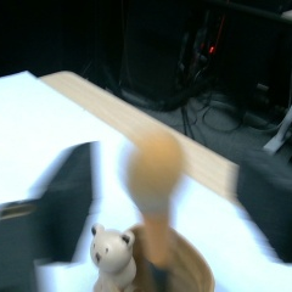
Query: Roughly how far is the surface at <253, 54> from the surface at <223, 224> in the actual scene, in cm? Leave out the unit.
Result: 171.6
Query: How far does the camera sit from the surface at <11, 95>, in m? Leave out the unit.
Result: 0.482
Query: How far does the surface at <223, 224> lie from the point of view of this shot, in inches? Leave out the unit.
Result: 12.0
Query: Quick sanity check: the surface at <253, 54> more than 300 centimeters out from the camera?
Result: no
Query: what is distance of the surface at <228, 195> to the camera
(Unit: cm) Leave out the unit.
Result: 36.6
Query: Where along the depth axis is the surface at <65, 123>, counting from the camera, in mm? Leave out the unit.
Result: 431
